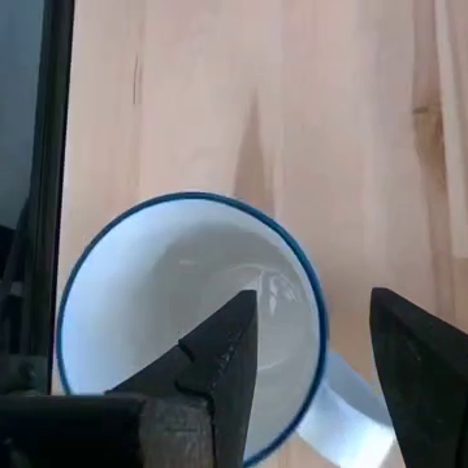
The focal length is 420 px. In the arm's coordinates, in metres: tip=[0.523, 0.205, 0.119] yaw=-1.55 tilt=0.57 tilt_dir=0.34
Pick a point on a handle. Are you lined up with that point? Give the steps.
Handle: pixel (352, 391)
Going straight down, the gripper lands at: (321, 306)
Gap right in the picture ≈ 0.008 m
Gap up in the picture ≈ -0.025 m
Picture right, in the arm's axes = (cos(yaw), sin(yaw)) = (cos(-1.55), sin(-1.55)) = (0.021, -1.000)
Picture up, in the arm's axes = (-sin(yaw), cos(yaw)) = (1.000, 0.021)
Move = gap right × picture right + gap up × picture up = 0.008 × (0.021, -1.000) + (-0.025) × (1.000, 0.021) = (-0.025, -0.009) m
Goal = tip + move = (0.523, 0.205) + (-0.025, -0.009) = (0.498, 0.196) m
Length of the move = √((-0.025)² + (-0.009)²) = 0.027 m
Lined up (within 0.02 m)? 0.027 ≥ 0.02, so no
